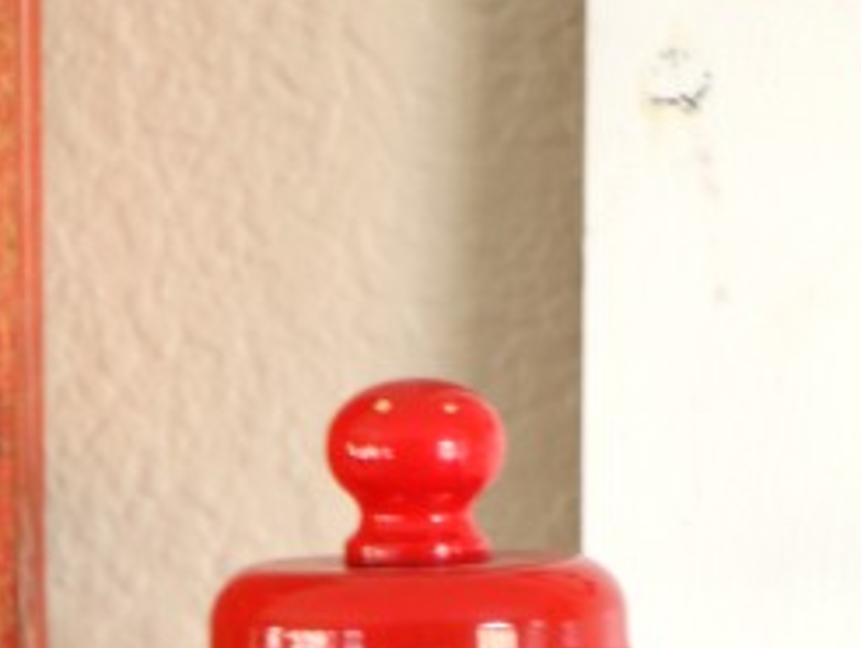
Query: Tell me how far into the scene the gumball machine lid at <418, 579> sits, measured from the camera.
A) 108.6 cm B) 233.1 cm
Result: A
